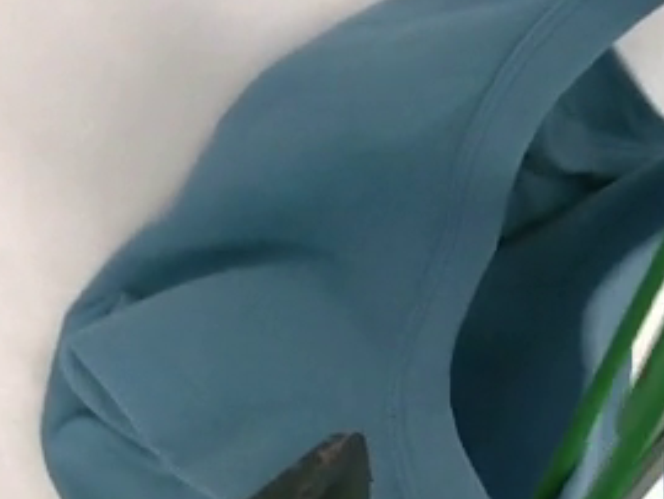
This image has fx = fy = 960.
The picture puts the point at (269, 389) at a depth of 12 inches.
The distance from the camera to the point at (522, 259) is 14 inches.
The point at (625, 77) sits 15 inches from the camera.
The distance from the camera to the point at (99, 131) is 15 inches.
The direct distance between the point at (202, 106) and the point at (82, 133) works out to 2 inches.
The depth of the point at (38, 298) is 15 inches.
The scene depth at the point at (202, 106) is 15 inches.
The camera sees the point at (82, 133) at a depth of 15 inches.
